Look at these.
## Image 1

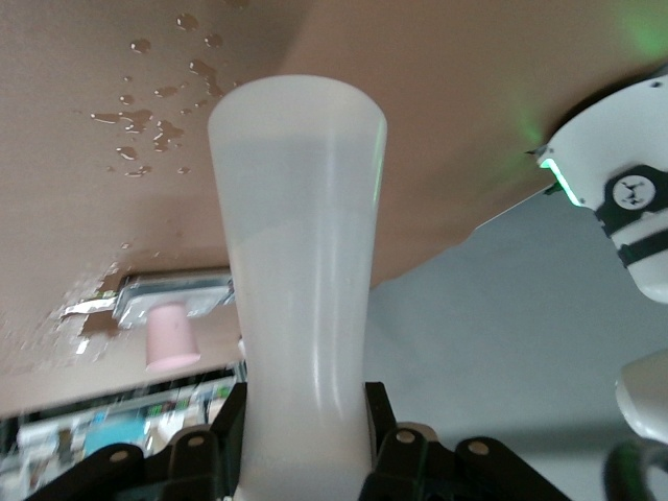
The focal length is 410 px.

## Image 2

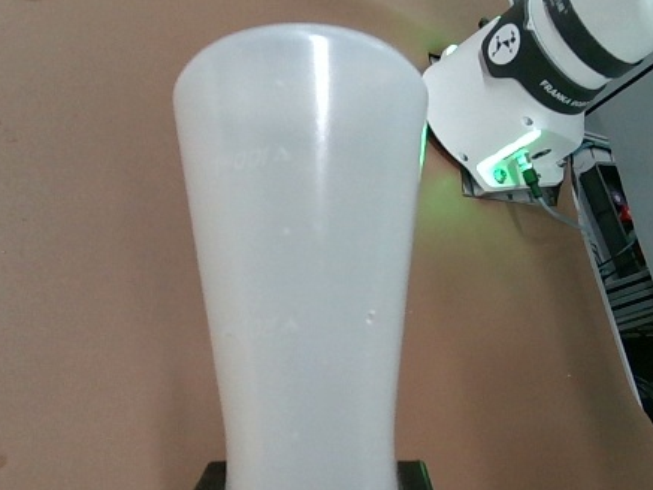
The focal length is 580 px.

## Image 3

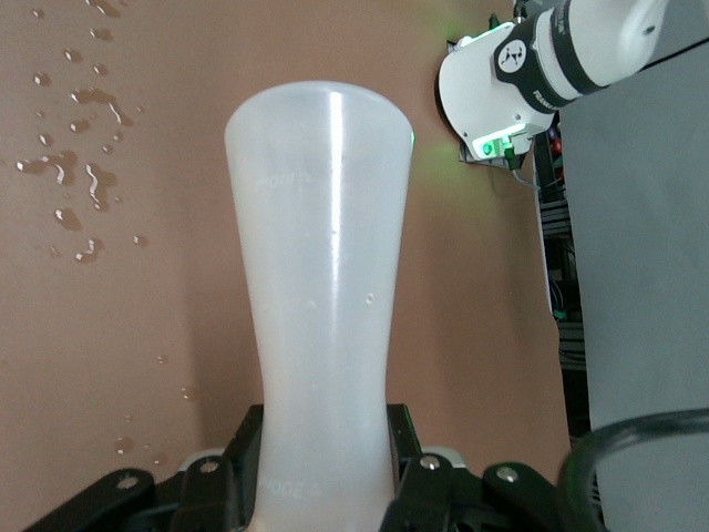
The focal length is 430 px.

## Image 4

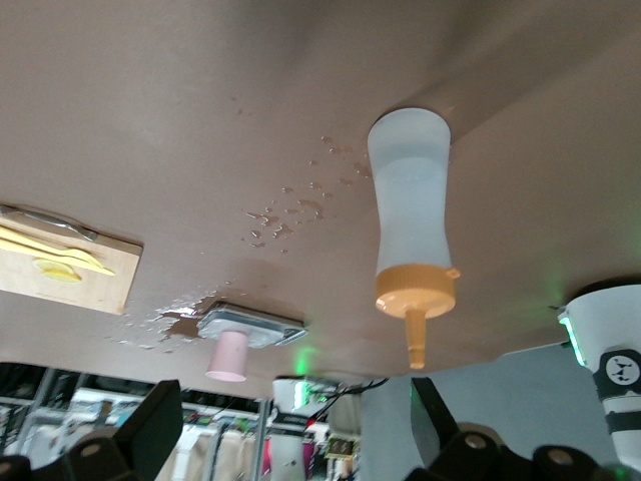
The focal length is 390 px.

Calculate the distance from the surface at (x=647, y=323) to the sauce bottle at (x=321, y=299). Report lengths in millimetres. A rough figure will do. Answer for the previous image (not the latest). about 1307 millimetres
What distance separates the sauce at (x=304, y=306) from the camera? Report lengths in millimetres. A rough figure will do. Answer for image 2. about 131 millimetres
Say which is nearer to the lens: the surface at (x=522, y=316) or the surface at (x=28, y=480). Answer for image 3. the surface at (x=28, y=480)
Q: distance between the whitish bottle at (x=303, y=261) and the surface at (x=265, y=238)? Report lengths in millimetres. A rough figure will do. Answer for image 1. about 14 millimetres
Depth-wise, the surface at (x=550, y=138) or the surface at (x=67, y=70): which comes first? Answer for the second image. the surface at (x=67, y=70)
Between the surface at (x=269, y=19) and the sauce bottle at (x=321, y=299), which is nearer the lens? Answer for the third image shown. the sauce bottle at (x=321, y=299)
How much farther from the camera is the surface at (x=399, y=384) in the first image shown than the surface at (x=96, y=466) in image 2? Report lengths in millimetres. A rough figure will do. 1558 millimetres
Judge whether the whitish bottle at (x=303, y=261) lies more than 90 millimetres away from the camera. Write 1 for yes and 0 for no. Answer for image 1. 1
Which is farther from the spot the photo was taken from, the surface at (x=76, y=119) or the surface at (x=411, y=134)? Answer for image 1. the surface at (x=411, y=134)
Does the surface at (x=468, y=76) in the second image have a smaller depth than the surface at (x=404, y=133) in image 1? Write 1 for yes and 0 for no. 0
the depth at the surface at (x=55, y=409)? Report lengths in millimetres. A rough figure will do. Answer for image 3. about 317 millimetres
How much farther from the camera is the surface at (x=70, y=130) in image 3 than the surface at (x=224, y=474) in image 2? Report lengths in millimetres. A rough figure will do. 190 millimetres
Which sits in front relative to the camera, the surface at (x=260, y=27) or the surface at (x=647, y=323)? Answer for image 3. the surface at (x=260, y=27)
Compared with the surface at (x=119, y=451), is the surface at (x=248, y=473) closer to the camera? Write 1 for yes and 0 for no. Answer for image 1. 0
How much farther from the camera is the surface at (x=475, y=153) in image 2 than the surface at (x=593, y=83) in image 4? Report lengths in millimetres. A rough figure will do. 318 millimetres
